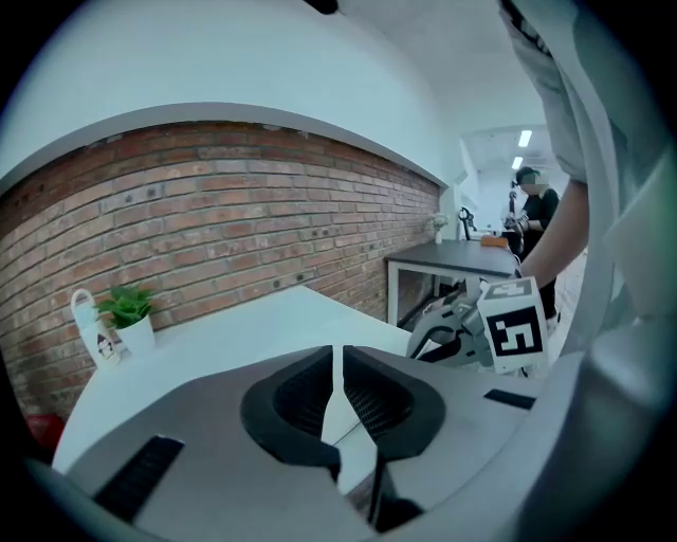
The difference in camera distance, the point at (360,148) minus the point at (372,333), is 19.9in.
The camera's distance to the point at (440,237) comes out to 58.8in.
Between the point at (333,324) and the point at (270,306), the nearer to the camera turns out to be the point at (333,324).
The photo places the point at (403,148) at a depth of 36.5in.
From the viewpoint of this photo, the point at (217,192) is 17.7in away.
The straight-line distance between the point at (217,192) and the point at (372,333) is 26.2in.
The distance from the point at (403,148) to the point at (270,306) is 49.6in.
